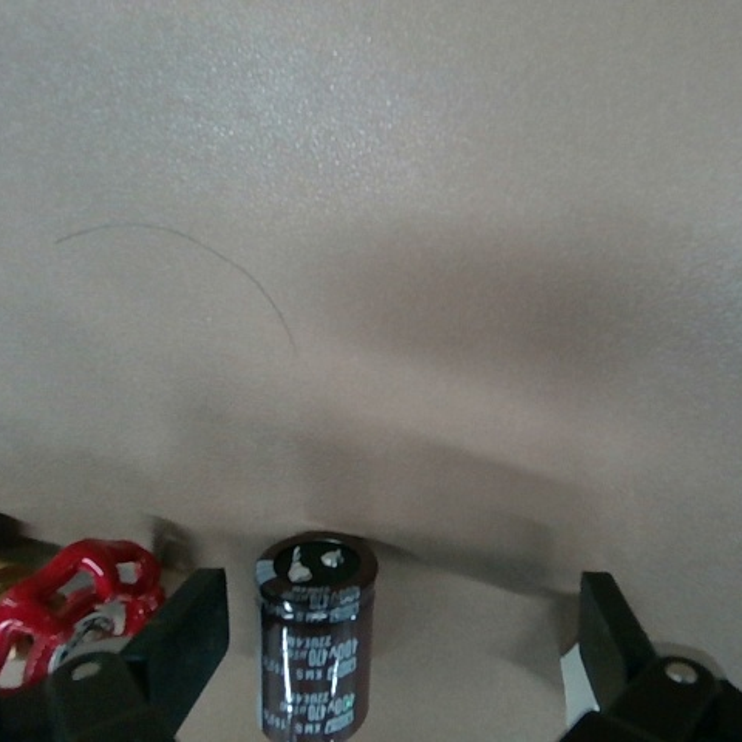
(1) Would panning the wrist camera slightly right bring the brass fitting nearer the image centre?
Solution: no
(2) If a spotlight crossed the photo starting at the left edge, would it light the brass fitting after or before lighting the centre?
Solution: before
